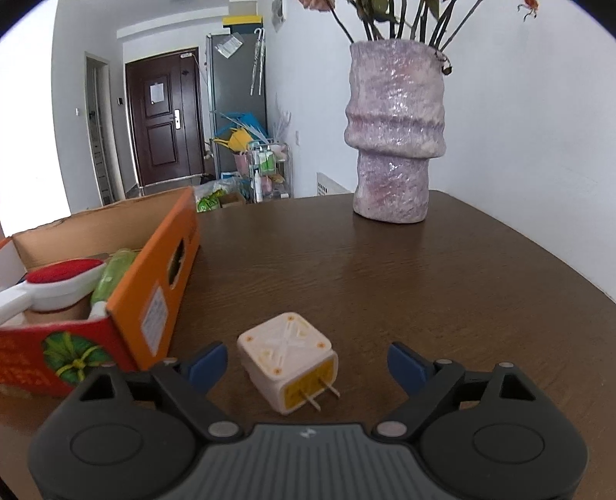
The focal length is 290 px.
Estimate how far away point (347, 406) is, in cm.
14.7
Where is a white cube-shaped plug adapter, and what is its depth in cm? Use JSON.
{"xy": [289, 360], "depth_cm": 13.7}
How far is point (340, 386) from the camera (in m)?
0.16
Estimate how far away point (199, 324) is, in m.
0.21
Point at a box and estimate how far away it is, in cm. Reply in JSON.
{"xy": [154, 295], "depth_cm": 16.2}
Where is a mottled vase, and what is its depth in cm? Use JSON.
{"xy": [394, 110], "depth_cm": 27.3}
